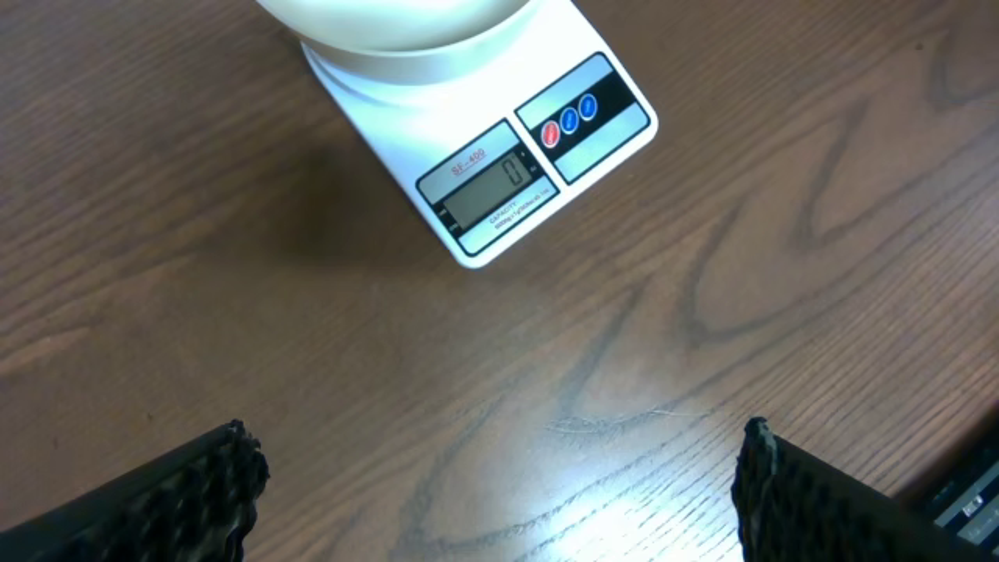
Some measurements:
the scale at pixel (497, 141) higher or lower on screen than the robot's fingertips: Higher
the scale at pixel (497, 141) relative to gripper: Left 0.4 cm, then up 1.5 cm, then forward 23.4 cm
